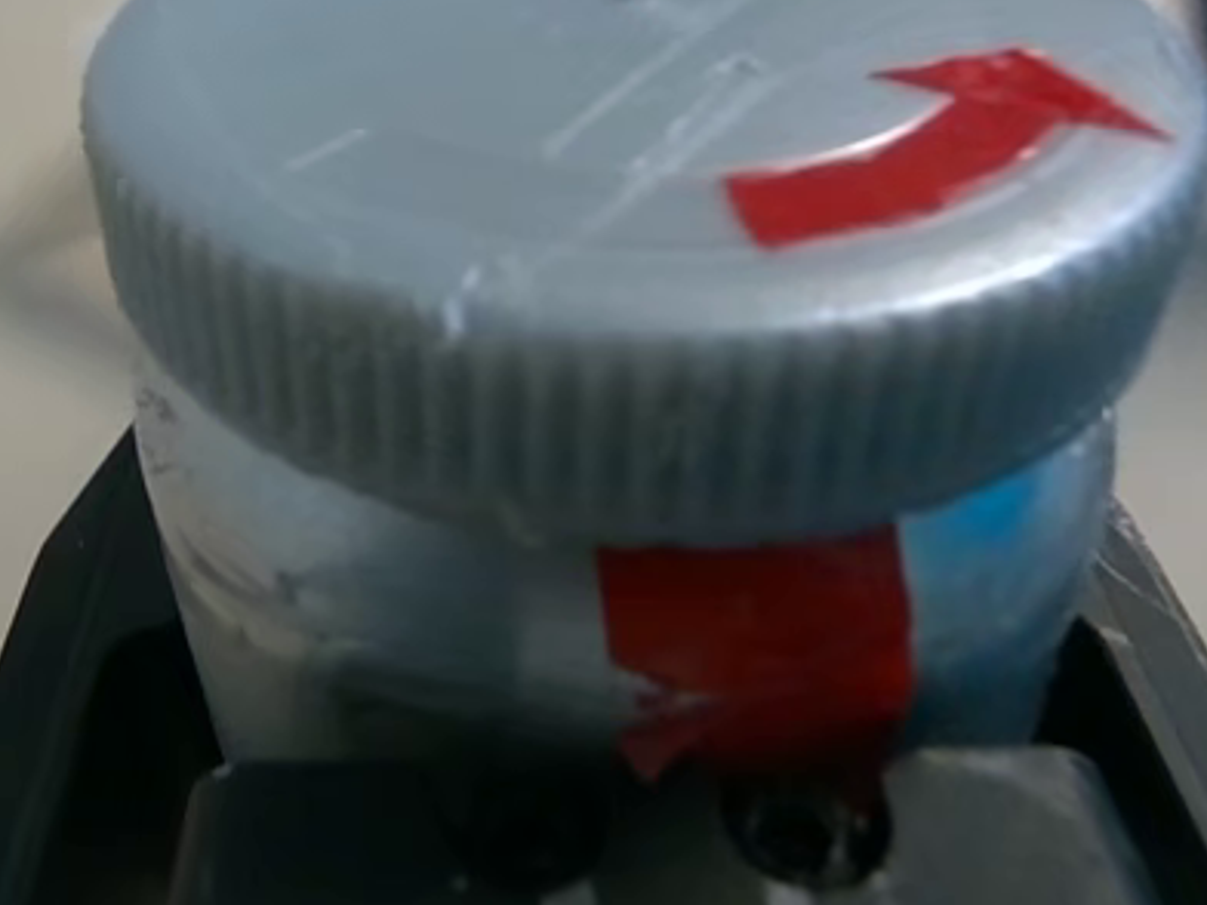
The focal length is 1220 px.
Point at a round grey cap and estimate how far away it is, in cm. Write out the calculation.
Pixel: (623, 201)
Opposite edges: (100, 203), (1196, 203)
Apparent size = 1196 - 100 = 1096 px
True size ≈ 5.5 cm
Distance from the camera = focal length × true size / apparent size = 1220 × 5.5 / 1096 = 6.1 cm
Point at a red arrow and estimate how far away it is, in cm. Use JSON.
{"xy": [1011, 93], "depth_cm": 6.6}
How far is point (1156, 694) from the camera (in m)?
0.072
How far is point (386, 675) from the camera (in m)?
0.064
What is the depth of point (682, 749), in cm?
6.1
